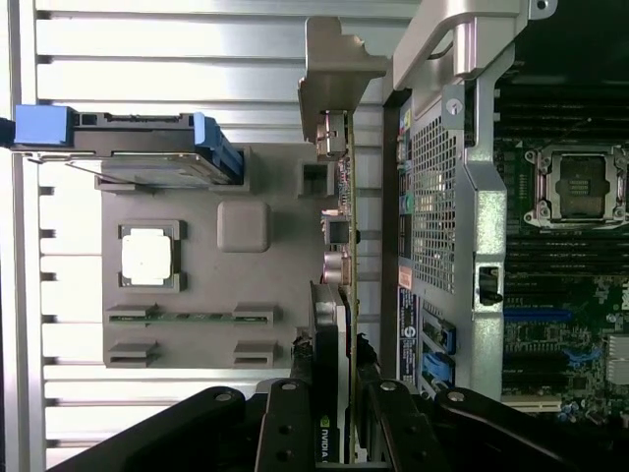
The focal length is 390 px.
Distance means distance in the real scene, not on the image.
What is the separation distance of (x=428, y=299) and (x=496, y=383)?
80 mm

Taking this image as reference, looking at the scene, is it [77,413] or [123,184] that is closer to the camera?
[123,184]

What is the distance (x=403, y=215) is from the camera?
33.9 centimetres

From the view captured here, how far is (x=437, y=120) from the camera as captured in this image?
0.25m

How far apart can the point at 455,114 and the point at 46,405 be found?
43.2 cm

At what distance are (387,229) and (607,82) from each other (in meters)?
0.24

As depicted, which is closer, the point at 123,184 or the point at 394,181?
the point at 123,184

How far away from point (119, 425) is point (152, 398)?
0.04m

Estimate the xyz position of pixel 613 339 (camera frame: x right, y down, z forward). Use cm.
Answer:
(27.8, 9.2, 35.4)

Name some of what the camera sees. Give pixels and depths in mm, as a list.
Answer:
- holder (197, 286): 357 mm
- gpu (335, 260): 153 mm

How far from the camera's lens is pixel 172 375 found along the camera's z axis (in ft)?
1.20

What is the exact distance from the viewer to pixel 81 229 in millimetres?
359

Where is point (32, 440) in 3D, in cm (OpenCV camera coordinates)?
(-26.9, 19.1, 36.6)

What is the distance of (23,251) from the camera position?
1.177 ft

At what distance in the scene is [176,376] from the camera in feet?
1.20

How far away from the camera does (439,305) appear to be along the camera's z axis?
24.9 centimetres

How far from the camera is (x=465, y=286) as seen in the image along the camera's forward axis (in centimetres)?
21.1

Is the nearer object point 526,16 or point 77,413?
point 526,16
